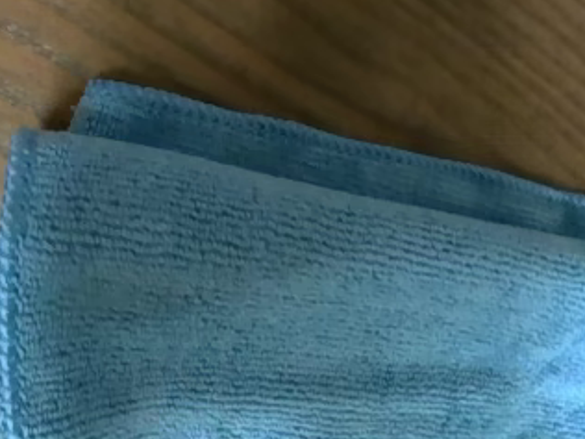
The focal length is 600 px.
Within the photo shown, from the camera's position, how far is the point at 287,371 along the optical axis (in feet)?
0.522

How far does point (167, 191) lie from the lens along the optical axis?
136 millimetres

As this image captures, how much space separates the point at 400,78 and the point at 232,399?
97 millimetres

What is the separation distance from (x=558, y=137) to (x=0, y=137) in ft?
0.511

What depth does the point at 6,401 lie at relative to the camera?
131 millimetres

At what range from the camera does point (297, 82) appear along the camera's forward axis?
157 mm

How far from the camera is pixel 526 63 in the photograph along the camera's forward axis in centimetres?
18.0

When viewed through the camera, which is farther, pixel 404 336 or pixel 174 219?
pixel 404 336

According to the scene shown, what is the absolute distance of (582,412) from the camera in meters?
0.201

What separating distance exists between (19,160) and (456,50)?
0.118 metres

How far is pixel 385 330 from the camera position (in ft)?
0.547

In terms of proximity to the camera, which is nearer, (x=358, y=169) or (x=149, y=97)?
(x=149, y=97)

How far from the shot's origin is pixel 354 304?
6.36 inches

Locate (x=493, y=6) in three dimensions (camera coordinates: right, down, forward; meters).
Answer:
(0.055, -0.058, 0.173)

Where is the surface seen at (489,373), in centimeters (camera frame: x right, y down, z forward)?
(5.9, 4.7, 18.3)

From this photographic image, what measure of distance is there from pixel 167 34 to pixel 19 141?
44mm

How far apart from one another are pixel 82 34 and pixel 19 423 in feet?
0.300

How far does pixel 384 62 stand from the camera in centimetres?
16.5

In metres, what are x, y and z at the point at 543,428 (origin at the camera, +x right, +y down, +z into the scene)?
(0.082, 0.069, 0.197)

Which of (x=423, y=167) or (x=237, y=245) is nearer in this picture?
(x=237, y=245)

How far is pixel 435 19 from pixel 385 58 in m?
0.018
